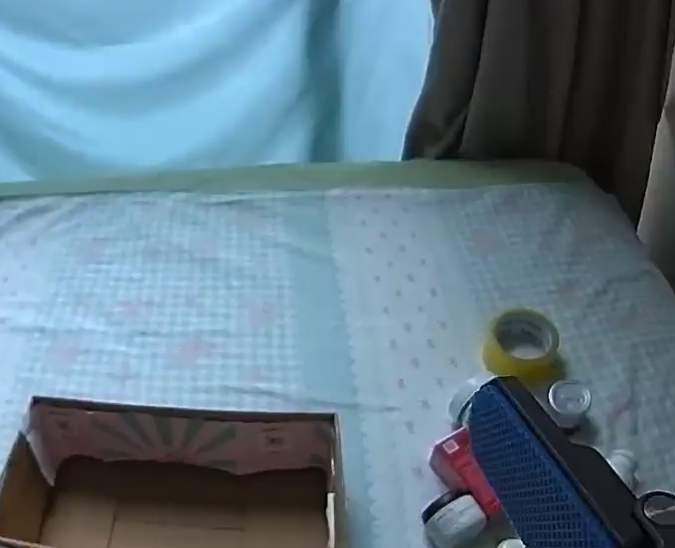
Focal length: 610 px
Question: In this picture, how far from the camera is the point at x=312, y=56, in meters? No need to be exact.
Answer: 1.14 m.

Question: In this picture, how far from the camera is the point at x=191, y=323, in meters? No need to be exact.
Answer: 0.77 m.

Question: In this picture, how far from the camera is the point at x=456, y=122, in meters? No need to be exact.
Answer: 1.06 m.

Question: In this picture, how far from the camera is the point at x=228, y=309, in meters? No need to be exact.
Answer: 0.79 m.

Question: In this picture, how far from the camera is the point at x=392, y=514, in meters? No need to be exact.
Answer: 0.59 m.

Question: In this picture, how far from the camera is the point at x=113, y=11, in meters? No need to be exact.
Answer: 1.02 m.

